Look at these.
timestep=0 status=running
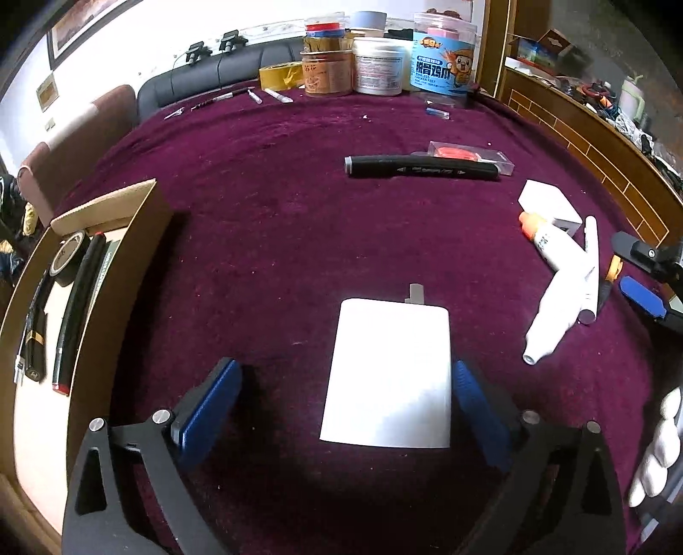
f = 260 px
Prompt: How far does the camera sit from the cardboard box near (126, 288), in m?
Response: 0.122 m

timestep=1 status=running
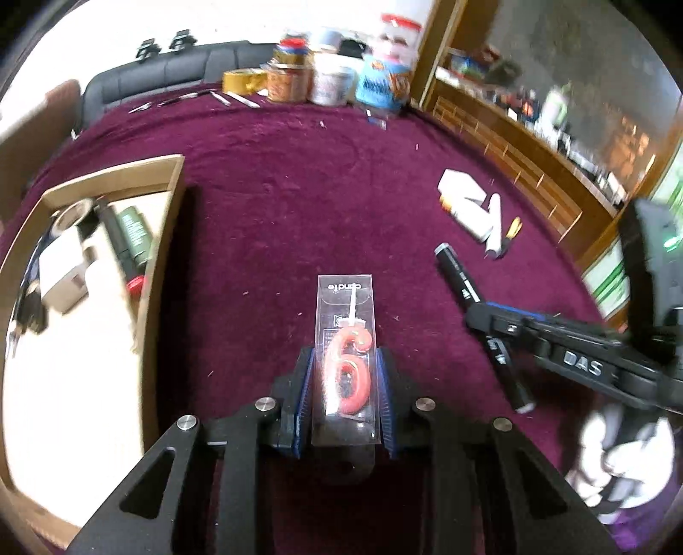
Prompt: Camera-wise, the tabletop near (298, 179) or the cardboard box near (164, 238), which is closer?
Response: The cardboard box

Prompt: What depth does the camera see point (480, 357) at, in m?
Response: 0.175 m

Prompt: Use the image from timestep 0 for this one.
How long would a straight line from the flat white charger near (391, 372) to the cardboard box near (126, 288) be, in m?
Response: 0.158 m

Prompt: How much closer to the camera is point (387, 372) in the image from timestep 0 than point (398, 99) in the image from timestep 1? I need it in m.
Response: 0.307 m

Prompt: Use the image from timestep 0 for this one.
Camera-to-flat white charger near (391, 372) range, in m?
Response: 0.097 m

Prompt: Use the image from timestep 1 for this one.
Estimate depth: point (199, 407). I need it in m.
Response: 0.118 m

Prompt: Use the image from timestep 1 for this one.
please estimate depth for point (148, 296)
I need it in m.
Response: 0.112 m

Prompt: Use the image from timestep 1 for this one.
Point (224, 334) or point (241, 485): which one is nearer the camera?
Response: Point (241, 485)

